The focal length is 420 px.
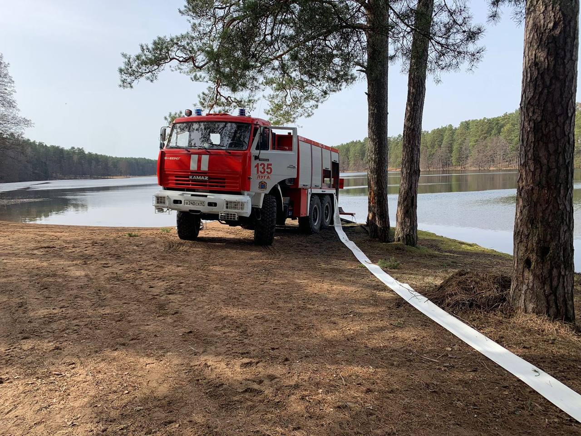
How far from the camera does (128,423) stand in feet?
8.16

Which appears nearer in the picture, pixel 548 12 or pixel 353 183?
pixel 548 12

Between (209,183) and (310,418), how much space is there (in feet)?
21.5

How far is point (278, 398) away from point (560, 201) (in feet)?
10.7

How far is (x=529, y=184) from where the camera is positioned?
13.6ft

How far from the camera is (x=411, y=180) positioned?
944 cm

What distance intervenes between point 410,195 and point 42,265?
742 cm

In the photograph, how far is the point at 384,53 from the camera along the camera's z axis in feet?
29.8

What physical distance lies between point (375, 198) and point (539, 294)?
6.52m

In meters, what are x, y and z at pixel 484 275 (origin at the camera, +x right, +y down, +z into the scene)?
(2.39, 0.71, 5.13)

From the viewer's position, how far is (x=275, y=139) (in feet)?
32.4

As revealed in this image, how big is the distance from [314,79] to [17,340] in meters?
8.33

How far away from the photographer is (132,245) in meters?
8.91

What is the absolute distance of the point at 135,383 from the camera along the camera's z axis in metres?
2.97

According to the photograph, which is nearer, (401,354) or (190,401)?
(190,401)

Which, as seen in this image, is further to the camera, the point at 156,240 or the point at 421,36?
the point at 156,240

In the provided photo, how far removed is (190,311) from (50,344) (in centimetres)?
142

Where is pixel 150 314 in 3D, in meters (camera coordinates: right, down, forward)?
(-1.52, 1.04, 4.52)

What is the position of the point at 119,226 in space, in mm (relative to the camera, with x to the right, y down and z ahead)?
(-6381, 313, 15523)

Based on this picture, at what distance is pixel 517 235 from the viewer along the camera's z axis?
433cm

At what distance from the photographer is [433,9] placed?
26.5ft

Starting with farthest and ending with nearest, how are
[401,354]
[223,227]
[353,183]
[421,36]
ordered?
[353,183] > [223,227] > [421,36] > [401,354]

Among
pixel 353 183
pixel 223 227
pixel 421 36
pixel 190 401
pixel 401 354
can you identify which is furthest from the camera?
pixel 353 183
